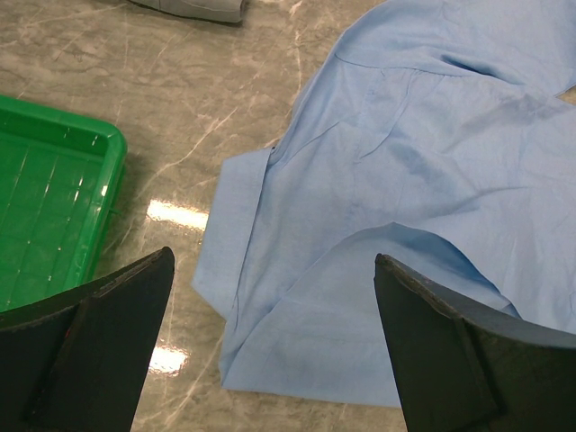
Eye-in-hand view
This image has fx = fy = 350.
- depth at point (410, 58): 380 millimeters
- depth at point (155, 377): 308 millimeters
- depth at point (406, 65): 381 millimeters
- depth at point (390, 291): 128 millimeters
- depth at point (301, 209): 348 millimeters
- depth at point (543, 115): 406 millimeters
